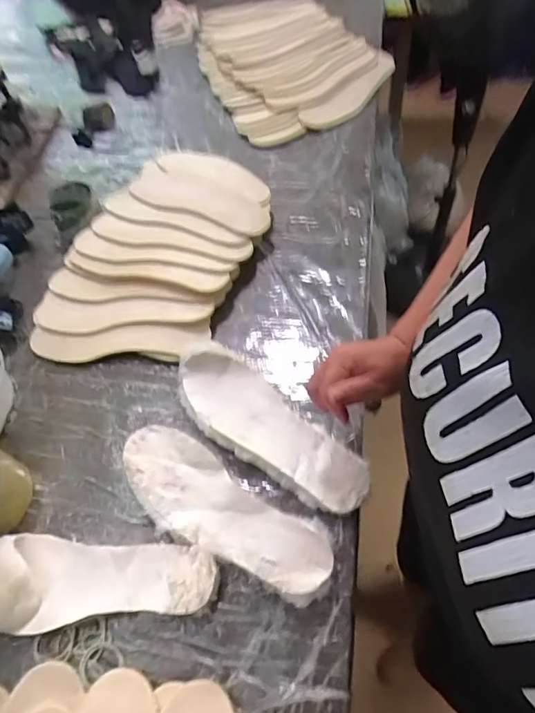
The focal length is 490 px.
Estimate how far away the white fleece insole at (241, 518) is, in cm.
54.8
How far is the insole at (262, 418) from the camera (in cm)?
59.3
